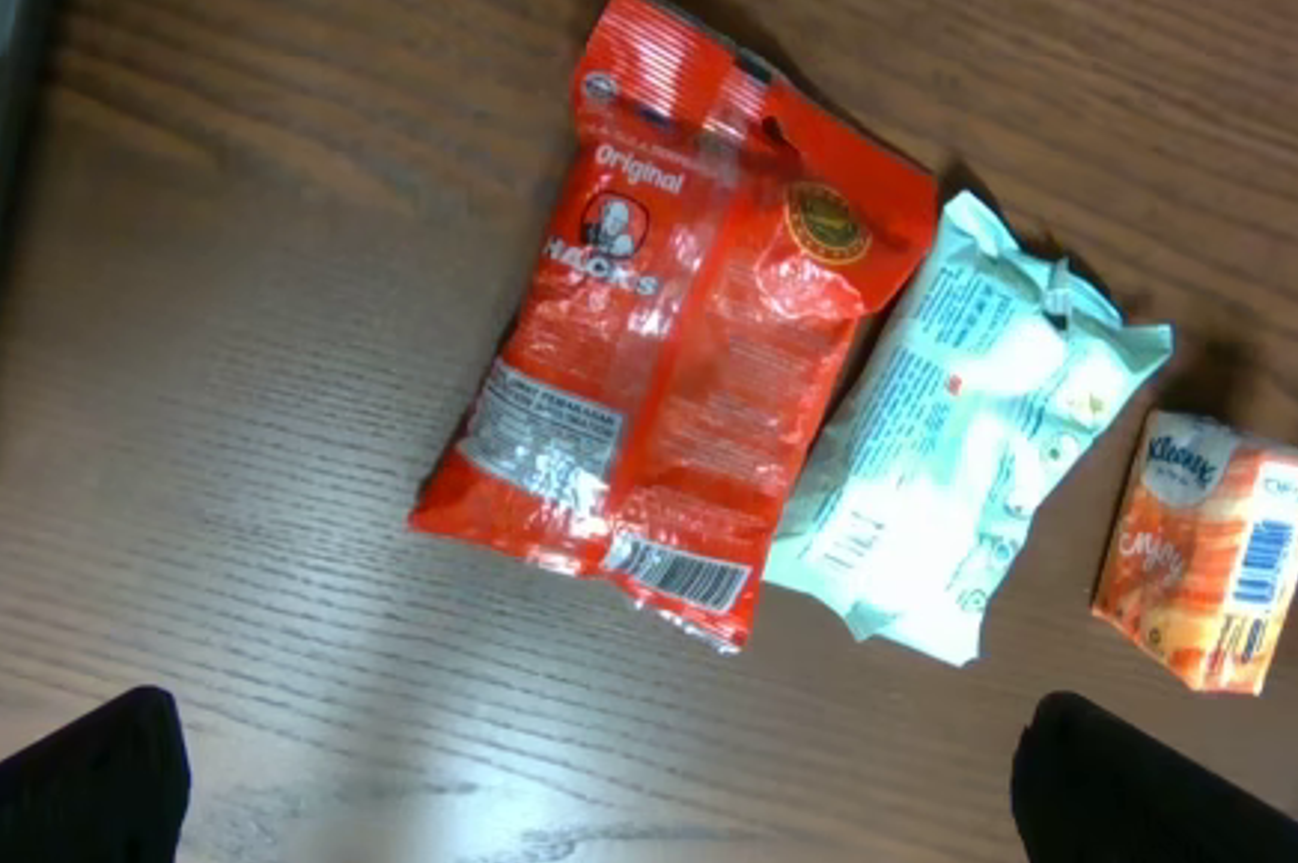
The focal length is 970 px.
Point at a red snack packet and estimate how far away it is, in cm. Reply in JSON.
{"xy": [742, 227], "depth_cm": 26.0}
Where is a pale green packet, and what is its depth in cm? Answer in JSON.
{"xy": [1007, 373], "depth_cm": 28.4}
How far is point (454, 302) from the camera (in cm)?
29.3
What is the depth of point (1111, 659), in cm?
33.8
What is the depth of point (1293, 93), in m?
0.298
